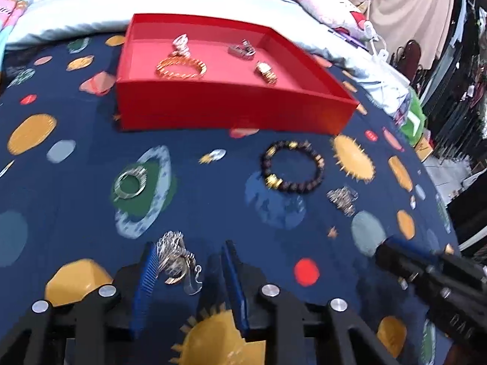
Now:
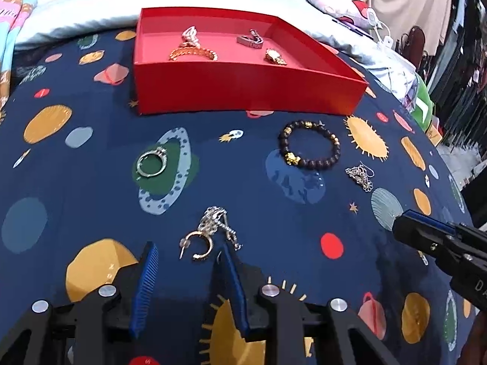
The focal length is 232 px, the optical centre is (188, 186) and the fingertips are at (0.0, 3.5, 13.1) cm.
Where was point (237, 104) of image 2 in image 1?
[221, 123]
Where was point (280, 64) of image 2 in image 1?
[270, 80]
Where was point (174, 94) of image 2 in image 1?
[157, 112]
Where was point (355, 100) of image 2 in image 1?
[344, 119]
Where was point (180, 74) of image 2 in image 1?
[163, 92]
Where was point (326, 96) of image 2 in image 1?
[314, 115]
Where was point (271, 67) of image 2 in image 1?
[260, 88]
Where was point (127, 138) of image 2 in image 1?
[107, 155]
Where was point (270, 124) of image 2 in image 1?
[254, 145]
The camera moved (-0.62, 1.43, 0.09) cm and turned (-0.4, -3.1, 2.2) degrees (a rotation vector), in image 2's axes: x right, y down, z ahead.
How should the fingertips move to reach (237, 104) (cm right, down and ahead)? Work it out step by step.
Same point in image 1: (221, 123)
Lens distortion: too large to triangulate
Depth by eye ≈ 19.3 cm
Right of the camera ≈ 4.3 cm
Down from the camera ≈ -7.3 cm
Offset = (right, down, depth) - fingertips = (4.3, -7.3, 19.3) - (0.0, 3.5, 13.1) = (4.3, -10.8, 6.2) cm
Would closing now pinch that exact spot? no
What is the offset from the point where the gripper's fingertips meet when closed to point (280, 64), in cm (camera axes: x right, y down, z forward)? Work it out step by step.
Same point in image 1: (270, 80)
Lens distortion: too large to triangulate
Depth by eye ≈ 25.7 cm
Right of the camera ≈ 12.1 cm
Down from the camera ≈ -16.2 cm
Offset = (right, down, depth) - fingertips = (12.1, -16.2, 25.7) - (0.0, 3.5, 13.1) = (12.1, -19.7, 12.6) cm
Would closing now pinch that exact spot? no
